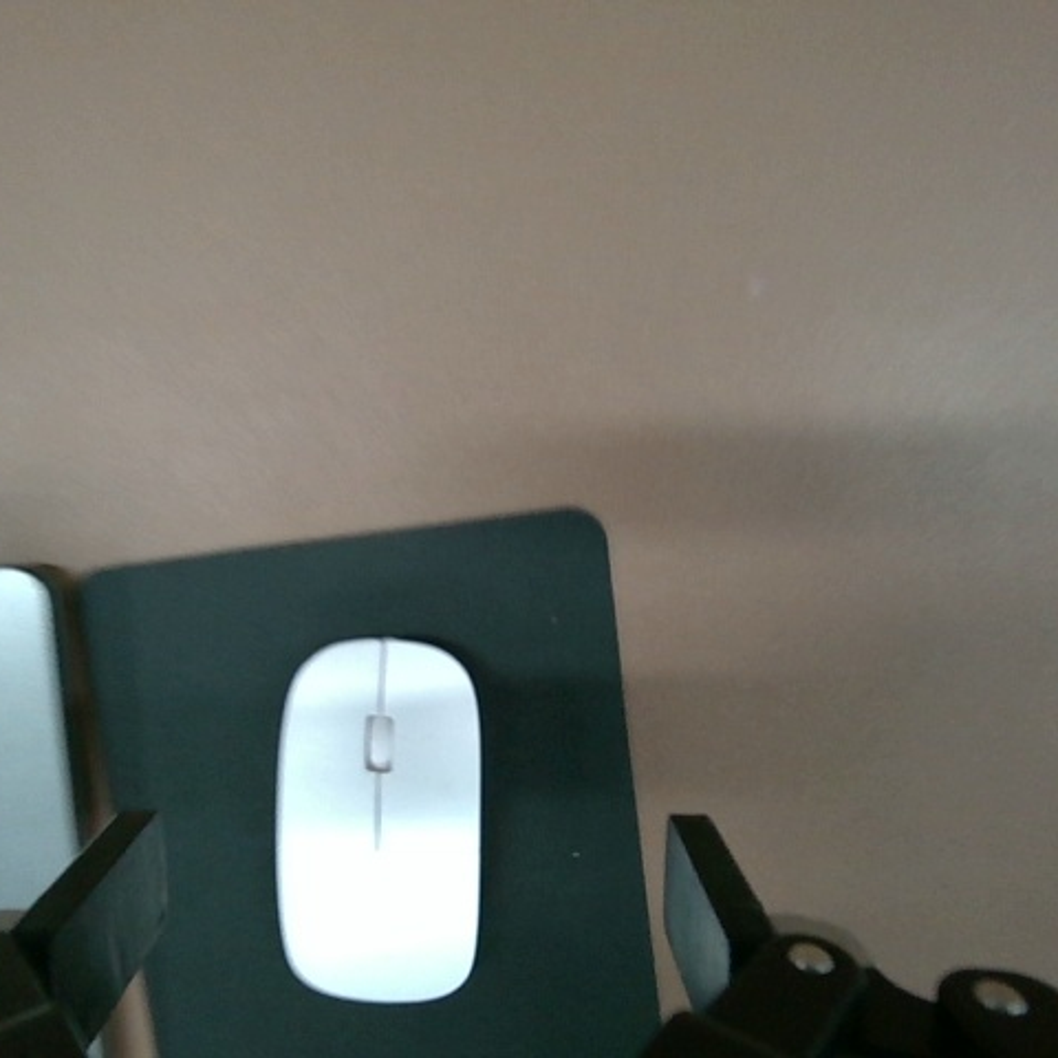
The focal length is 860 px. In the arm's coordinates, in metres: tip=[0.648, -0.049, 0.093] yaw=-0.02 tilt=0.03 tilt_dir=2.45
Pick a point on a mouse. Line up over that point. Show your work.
Mouse: pixel (380, 728)
Going straight down, the gripper lands at: (440, 734)
Error right in the picture ≈ -0.017 m
Error up in the picture ≈ 0.003 m
Picture right, in the arm's axes = (cos(yaw), sin(yaw)) = (cos(-0.02), sin(-0.02)) = (1.000, -0.020)
Picture up, in the arm's axes = (-sin(yaw), cos(yaw)) = (0.020, 1.000)
Move = error right · picture right + error up · picture up = -0.017 · (1.000, -0.020) + 0.003 · (0.020, 1.000) = (-0.017, 0.003) m
Goal = tip + move = (0.648, -0.049) + (-0.017, 0.003) = (0.631, -0.046) m
Length of the move = √((-0.017)² + 0.003²) = 0.017 m
Lined up already (within 0.02 m)? 0.017 < 0.02, so yes
